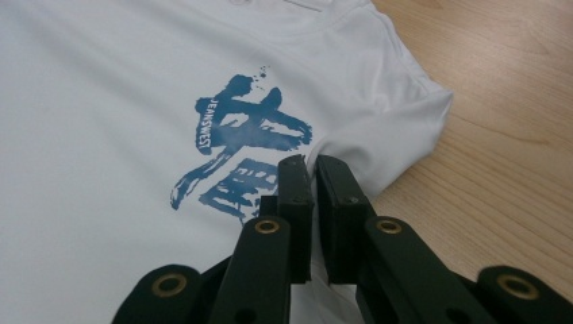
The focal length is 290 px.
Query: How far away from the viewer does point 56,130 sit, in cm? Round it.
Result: 15 cm
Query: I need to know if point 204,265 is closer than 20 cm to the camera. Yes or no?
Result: yes
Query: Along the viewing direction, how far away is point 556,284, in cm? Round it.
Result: 12 cm
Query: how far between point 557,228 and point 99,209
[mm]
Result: 211 mm
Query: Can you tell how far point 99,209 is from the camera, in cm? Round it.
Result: 13 cm
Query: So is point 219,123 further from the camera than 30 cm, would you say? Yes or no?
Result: no
